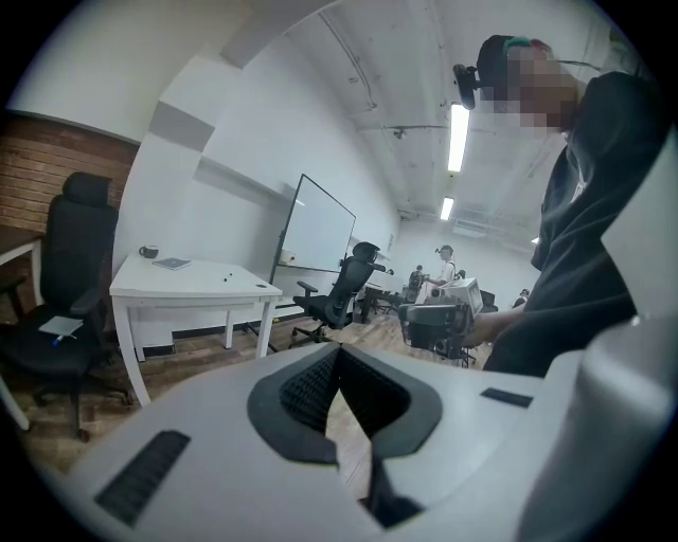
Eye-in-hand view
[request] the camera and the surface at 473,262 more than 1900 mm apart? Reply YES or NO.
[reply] YES.
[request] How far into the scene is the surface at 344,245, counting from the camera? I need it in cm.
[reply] 232.1 cm.
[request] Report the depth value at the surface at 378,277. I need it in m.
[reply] 3.308 m.
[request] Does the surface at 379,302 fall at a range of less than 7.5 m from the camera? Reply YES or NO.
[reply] YES.
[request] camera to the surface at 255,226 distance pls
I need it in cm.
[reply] 141.1 cm.
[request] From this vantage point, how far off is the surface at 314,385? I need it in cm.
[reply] 7.3 cm.
